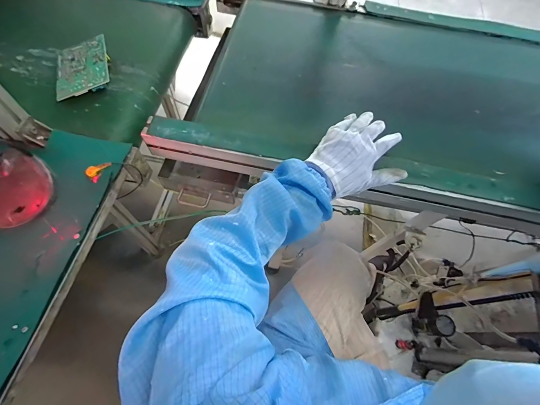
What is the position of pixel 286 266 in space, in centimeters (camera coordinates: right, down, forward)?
(6.6, 26.2, 115.3)

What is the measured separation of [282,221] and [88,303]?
125.5 cm

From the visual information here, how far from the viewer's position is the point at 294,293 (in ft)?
1.898

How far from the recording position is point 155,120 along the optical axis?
1.536 ft

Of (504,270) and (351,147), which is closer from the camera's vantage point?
(504,270)

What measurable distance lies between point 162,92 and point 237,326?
0.517 meters

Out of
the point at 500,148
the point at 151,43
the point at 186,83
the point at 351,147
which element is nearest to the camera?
the point at 351,147

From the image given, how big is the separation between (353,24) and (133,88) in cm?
48.9

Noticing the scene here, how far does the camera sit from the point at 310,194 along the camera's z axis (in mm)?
379

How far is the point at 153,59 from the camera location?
22.80 inches

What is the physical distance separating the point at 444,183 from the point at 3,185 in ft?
2.217

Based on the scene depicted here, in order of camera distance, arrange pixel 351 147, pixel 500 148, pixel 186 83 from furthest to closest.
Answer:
pixel 186 83
pixel 500 148
pixel 351 147

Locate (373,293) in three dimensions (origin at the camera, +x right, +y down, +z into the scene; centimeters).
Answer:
(36.8, 32.3, 100.8)

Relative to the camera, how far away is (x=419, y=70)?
56.7 cm

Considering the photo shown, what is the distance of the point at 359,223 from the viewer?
1.249 meters

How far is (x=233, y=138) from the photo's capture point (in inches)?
18.30

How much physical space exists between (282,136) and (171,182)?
23.1 cm

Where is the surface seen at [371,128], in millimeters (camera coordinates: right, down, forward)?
(162, -118, 451)

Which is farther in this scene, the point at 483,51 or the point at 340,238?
the point at 340,238

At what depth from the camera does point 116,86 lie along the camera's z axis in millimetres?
542

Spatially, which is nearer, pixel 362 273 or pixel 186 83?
pixel 362 273

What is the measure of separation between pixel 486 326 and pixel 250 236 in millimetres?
1289

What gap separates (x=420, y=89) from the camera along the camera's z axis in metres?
0.554
